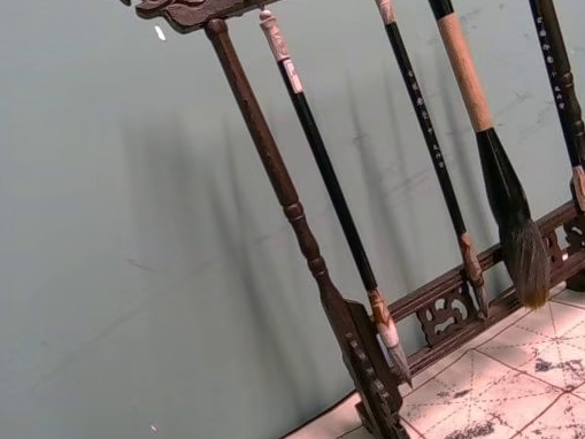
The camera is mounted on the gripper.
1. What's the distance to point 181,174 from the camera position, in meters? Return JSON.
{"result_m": 0.472}
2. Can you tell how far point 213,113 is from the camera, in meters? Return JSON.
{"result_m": 0.476}
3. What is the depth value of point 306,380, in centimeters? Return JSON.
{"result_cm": 54.0}
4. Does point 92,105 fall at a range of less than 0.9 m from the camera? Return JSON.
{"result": true}
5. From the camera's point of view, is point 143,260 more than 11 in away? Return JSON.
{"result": true}
